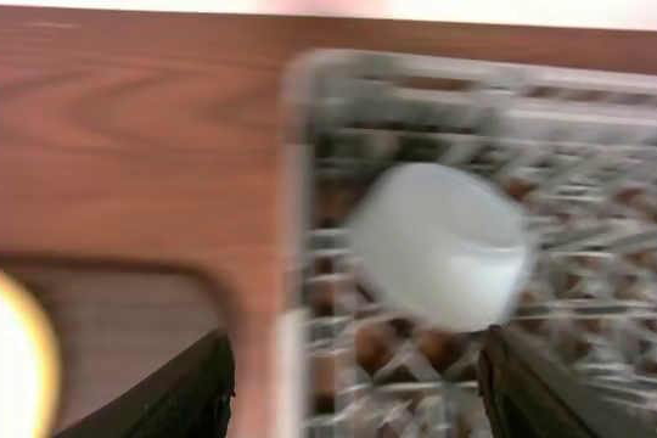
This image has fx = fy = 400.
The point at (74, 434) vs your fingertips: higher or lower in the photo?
Lower.

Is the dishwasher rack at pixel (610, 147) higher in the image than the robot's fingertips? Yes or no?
Yes.

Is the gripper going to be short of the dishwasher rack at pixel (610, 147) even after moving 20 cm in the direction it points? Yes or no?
Yes.

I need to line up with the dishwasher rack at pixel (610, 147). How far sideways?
Right by 24.2 cm.

